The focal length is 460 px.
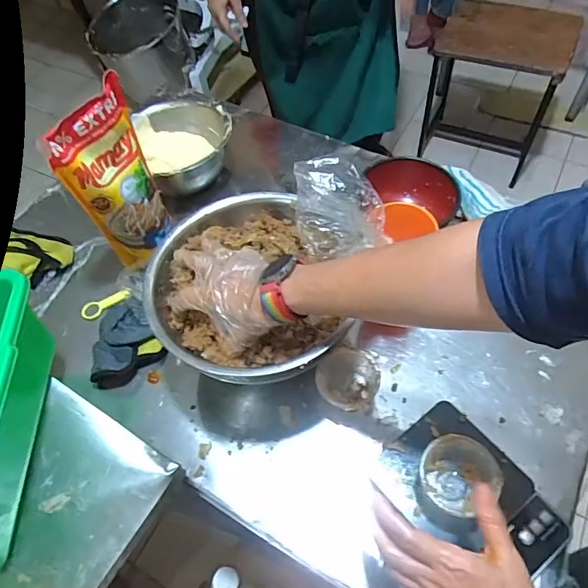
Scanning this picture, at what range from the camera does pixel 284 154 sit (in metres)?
0.841

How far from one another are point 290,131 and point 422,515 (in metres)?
0.662

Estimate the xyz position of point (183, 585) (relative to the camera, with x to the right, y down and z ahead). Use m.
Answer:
(-0.264, 0.696, 1.098)

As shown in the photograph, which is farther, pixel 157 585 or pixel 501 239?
pixel 157 585

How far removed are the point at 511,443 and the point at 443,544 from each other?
22.3 centimetres

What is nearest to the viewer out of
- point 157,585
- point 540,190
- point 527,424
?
point 527,424

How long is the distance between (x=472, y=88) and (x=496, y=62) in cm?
68.3

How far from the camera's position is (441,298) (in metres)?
0.328

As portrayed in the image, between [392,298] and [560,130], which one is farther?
[560,130]

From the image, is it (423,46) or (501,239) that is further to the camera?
(423,46)

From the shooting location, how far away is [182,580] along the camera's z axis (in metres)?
1.102

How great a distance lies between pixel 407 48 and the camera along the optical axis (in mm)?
2158

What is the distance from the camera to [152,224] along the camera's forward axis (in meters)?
0.639

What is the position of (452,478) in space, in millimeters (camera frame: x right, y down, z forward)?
(168, 196, 487)

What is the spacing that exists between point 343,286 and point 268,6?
903 mm

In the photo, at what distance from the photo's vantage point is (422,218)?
527 millimetres

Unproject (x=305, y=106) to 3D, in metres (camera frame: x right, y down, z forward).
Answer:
(0.034, -0.528, 1.293)

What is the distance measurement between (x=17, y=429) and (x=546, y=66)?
4.990 feet

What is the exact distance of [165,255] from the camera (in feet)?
1.781

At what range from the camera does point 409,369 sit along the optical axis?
0.585m

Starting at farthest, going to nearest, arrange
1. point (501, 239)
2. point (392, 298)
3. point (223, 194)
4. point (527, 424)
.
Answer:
point (223, 194) > point (527, 424) > point (392, 298) > point (501, 239)

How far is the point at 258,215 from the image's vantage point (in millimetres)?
586

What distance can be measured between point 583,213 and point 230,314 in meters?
0.311
